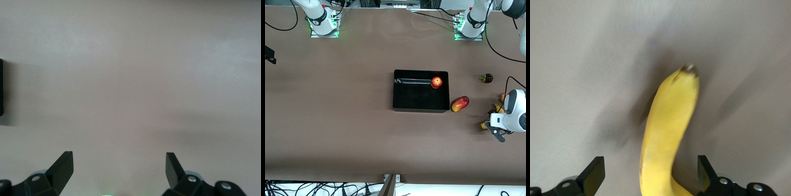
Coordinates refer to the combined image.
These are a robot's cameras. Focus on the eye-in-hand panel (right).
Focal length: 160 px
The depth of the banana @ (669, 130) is 13.3cm.
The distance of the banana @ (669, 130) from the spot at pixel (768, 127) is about 12.1cm.
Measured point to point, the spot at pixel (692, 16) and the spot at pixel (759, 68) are 8.2cm apart.
